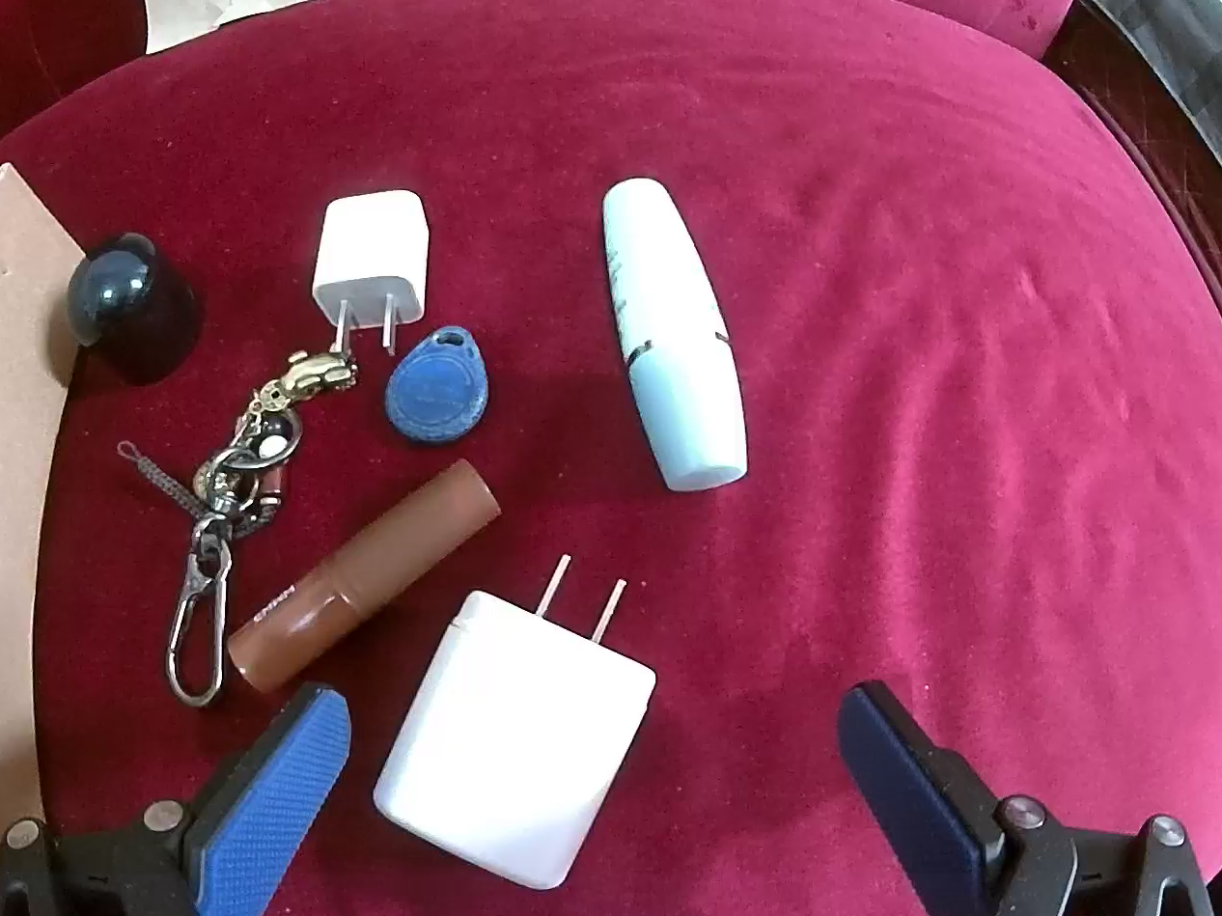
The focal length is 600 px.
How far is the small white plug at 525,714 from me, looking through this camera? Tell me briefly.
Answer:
The depth is 104 millimetres.
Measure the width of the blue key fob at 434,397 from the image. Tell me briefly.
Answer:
About 28 millimetres.
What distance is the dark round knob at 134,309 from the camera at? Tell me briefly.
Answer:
120 millimetres from the camera.
